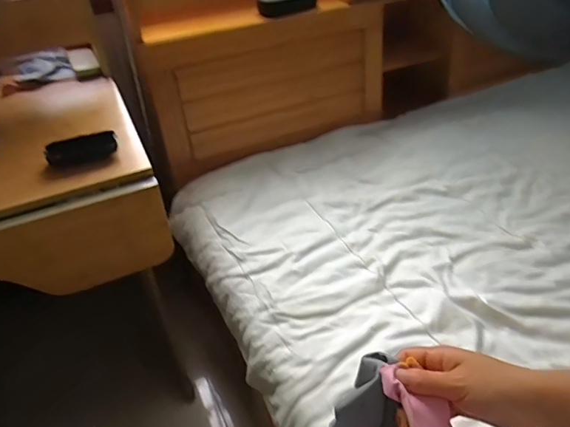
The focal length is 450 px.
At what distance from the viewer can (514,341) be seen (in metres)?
0.775

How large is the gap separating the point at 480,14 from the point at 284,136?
0.680 meters

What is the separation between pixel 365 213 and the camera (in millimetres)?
1039

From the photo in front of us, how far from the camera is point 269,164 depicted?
1.174 metres

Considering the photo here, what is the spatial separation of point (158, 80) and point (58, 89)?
210mm

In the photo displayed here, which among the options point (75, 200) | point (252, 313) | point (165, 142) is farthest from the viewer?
point (165, 142)

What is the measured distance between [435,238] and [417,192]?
0.151 metres

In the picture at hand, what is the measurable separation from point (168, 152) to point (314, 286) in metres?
0.506

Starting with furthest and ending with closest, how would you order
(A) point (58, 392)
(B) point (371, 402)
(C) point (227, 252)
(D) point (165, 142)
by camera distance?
(A) point (58, 392), (D) point (165, 142), (C) point (227, 252), (B) point (371, 402)

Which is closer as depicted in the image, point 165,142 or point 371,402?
point 371,402

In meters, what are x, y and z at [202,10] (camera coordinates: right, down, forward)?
(-0.208, -0.510, 1.129)

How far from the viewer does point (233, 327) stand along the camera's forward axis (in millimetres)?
919

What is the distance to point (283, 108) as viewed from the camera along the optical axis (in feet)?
3.958

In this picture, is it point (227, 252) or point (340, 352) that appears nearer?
point (340, 352)

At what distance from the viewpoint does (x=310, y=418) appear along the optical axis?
70.0cm

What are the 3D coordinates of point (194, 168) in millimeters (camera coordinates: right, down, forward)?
(-229, -113, 1139)

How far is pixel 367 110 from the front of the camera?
1330 mm

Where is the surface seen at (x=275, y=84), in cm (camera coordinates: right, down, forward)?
(-2.5, -33.2, 115.9)

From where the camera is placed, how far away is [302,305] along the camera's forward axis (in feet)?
2.698

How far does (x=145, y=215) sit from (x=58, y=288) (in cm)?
19.9

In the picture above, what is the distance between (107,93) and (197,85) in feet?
0.736

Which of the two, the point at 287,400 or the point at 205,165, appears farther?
the point at 205,165

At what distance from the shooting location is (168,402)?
1.247 metres
